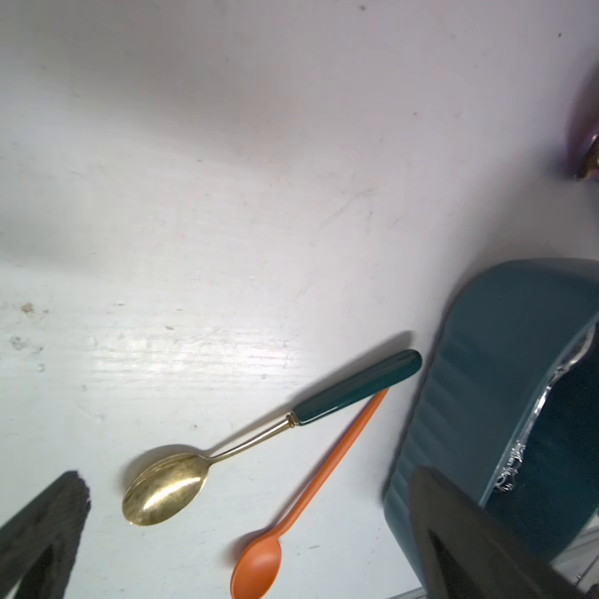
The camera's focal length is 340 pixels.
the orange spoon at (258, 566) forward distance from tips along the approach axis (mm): 72
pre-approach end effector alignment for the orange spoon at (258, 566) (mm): right: 4; down: 187
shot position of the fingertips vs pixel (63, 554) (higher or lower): higher
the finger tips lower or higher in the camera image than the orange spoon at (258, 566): higher
